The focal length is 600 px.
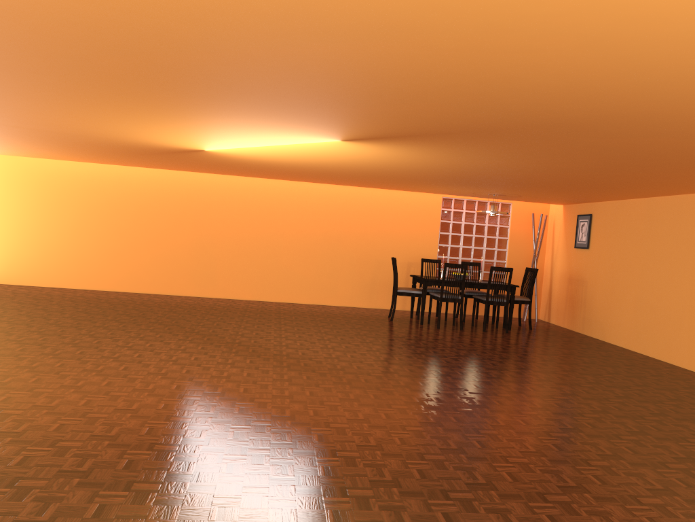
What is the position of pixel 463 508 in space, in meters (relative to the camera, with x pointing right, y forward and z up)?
(0.45, 2.36, -0.97)

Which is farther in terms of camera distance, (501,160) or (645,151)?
(501,160)

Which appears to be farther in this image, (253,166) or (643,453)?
(253,166)

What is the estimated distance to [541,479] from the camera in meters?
2.72

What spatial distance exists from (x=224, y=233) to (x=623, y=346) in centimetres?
535

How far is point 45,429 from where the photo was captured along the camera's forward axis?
2.86 meters

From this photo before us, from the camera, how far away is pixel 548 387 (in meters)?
4.58

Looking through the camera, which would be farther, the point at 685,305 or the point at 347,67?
the point at 685,305

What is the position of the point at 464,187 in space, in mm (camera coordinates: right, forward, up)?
(1408, 7238, 877)

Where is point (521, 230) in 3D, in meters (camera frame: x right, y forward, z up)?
(2.61, 9.04, 0.46)

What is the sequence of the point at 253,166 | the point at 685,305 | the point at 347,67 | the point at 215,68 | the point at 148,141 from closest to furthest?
the point at 347,67 → the point at 215,68 → the point at 148,141 → the point at 685,305 → the point at 253,166

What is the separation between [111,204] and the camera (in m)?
8.34

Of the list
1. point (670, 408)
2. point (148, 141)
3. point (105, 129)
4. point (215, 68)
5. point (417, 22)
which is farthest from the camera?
point (148, 141)

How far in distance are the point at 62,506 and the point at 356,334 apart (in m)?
4.36

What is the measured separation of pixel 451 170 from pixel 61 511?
4387 millimetres

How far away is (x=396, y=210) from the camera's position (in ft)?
28.9

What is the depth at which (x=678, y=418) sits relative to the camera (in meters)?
3.98

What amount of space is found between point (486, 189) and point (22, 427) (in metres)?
5.63

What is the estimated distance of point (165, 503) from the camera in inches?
86.6

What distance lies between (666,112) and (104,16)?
2431 mm

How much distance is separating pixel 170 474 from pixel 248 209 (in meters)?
6.34

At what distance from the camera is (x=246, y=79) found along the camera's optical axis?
2795mm

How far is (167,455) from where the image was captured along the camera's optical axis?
2.66 meters
